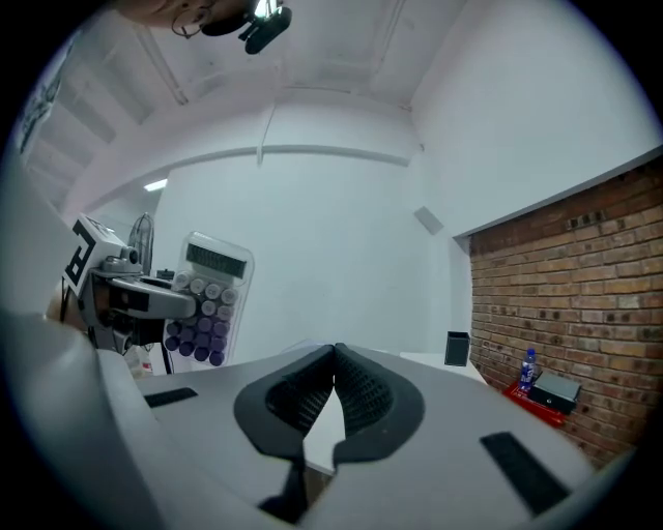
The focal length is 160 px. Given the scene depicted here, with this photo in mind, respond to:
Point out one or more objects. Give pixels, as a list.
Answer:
- calculator (208, 301)

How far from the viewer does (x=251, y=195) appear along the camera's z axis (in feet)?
3.629

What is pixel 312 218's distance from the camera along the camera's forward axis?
1.118 meters

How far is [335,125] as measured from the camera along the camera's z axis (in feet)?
3.999

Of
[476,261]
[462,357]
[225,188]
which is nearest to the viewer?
[462,357]

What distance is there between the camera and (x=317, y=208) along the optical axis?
3.723ft

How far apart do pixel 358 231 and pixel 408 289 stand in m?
0.576

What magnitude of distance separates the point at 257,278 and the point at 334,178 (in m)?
0.978

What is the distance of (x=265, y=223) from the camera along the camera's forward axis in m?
1.083

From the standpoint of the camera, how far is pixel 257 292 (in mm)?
1005

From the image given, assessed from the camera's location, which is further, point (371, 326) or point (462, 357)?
point (371, 326)

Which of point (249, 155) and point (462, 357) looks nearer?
point (462, 357)

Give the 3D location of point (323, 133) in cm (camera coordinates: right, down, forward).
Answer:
(-8.3, -119.7, 119.0)

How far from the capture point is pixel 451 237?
1030mm

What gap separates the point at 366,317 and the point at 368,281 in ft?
0.837

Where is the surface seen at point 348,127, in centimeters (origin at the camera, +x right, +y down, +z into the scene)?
(15.3, -131.1, 123.0)

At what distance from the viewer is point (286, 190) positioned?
44.72 inches

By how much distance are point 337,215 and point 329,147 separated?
2.134 ft
